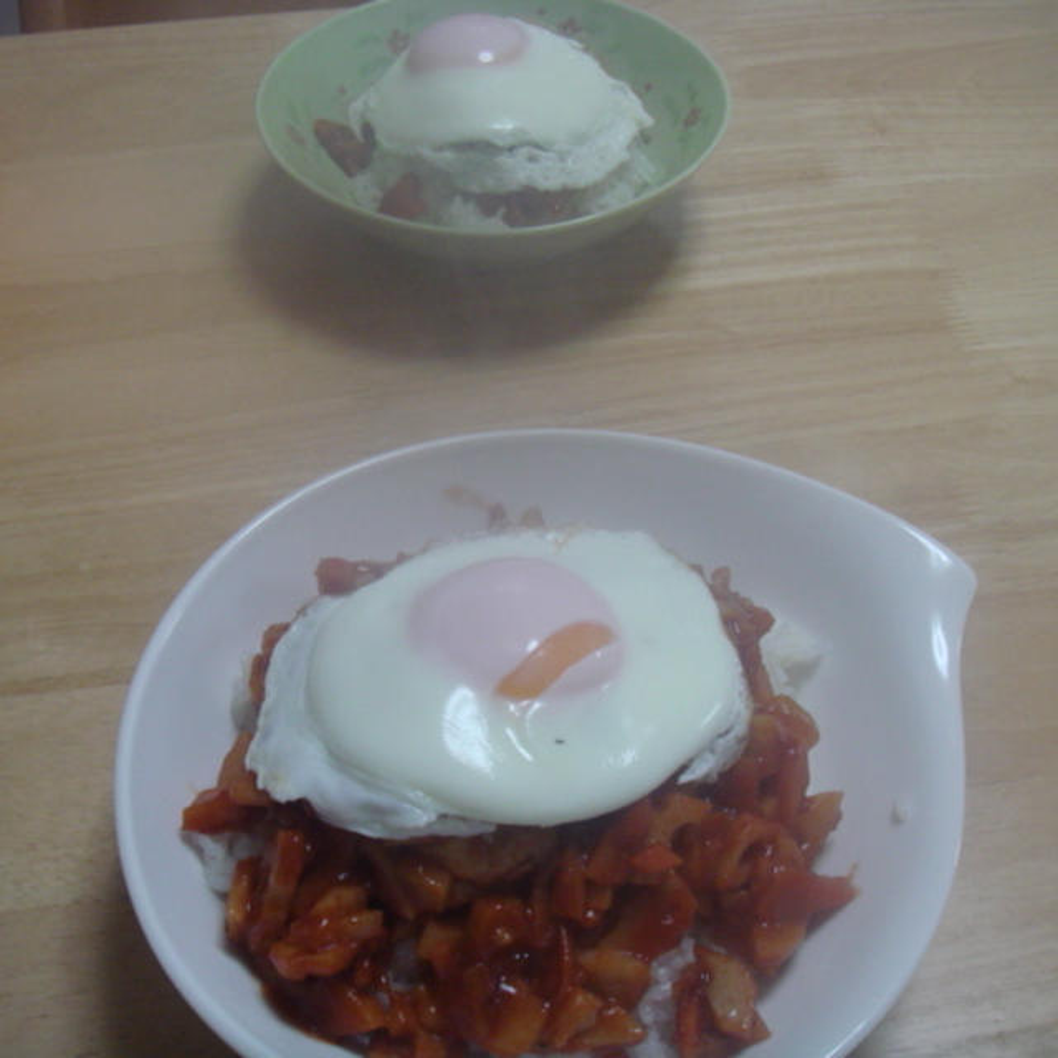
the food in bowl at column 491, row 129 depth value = 22 inches.
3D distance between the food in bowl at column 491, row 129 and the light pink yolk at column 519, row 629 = 10 inches.
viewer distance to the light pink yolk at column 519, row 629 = 14 inches.
